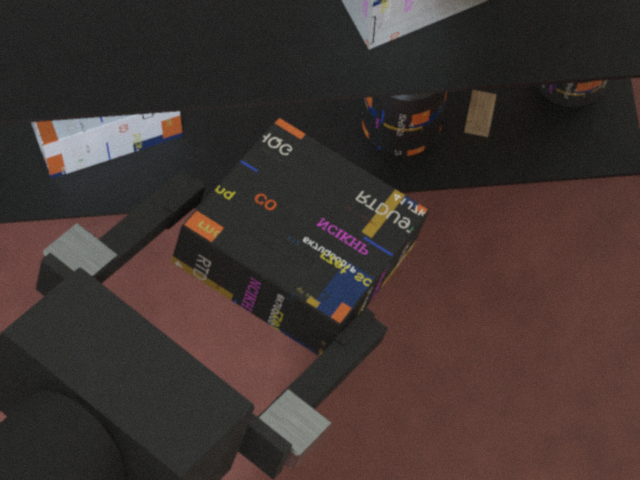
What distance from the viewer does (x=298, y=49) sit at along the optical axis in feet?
5.044

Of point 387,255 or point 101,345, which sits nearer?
point 101,345

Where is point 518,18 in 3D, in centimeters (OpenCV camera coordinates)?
(15.7, -17.5, 155.2)

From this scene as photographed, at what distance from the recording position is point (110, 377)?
0.746 metres

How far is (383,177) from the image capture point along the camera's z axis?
1.699 metres

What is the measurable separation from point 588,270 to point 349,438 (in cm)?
25.4

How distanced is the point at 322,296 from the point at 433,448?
0.819 metres

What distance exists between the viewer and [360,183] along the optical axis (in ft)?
2.786

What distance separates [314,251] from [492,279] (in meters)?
0.861

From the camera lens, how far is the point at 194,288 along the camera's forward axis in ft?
5.446

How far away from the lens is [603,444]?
1.612 m

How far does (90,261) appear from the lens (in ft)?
2.623

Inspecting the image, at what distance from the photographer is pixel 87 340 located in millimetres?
753

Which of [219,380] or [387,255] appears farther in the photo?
[387,255]

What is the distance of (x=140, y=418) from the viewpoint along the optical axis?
0.738 metres

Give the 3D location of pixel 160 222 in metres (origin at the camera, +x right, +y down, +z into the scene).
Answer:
(-0.067, -0.007, 0.822)

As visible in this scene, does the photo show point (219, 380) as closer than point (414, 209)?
Yes

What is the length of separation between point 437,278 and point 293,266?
86.2cm

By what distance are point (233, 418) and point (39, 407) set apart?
0.073 meters

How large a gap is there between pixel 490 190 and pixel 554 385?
18.4 centimetres

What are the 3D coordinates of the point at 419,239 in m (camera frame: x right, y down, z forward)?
(0.085, 0.000, 1.682)
